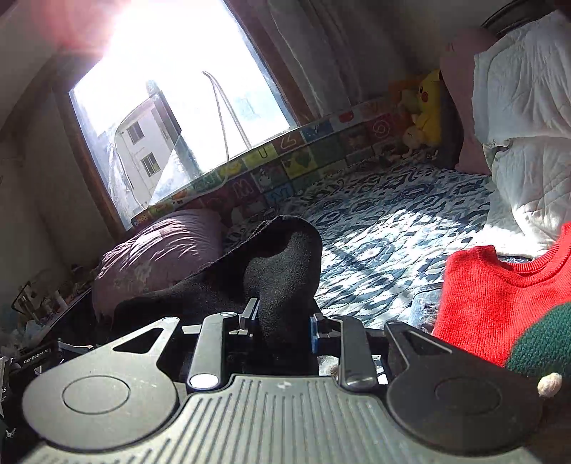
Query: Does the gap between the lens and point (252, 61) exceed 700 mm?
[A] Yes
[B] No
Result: A
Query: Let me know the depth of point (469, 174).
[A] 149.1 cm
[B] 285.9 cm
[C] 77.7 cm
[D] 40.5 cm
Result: C
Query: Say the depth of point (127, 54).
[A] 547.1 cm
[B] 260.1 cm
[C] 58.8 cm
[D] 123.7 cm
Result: D
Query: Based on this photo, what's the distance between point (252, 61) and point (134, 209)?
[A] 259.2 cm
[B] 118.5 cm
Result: B
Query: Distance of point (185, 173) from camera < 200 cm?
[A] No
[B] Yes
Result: B
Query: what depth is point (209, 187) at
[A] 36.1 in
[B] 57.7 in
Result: B
